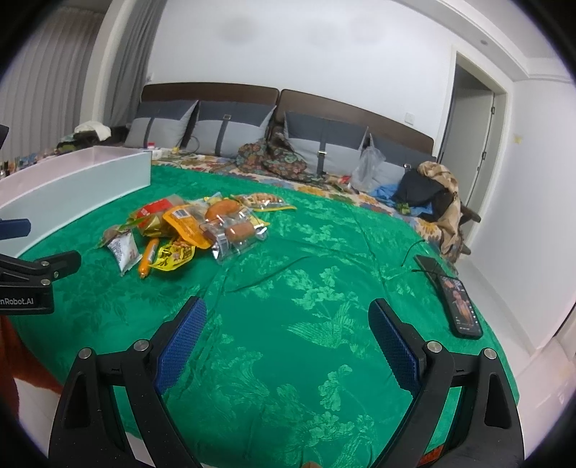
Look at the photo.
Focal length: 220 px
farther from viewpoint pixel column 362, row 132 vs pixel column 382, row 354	pixel column 362, row 132
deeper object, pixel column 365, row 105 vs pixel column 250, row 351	pixel column 365, row 105
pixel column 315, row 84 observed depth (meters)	1.37
